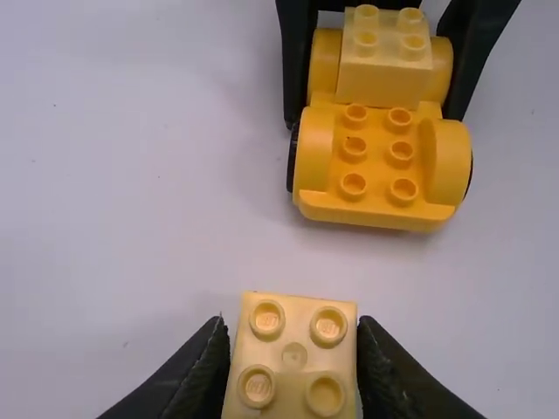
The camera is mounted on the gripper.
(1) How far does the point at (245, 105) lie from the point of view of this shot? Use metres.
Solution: 0.162
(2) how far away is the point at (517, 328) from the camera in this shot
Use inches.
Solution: 4.4
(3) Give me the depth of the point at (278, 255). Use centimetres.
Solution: 12.4
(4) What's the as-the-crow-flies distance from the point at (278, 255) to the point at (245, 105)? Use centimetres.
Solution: 7.9
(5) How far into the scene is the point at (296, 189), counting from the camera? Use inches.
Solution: 4.6
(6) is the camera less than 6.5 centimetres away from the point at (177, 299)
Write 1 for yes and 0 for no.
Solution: 0
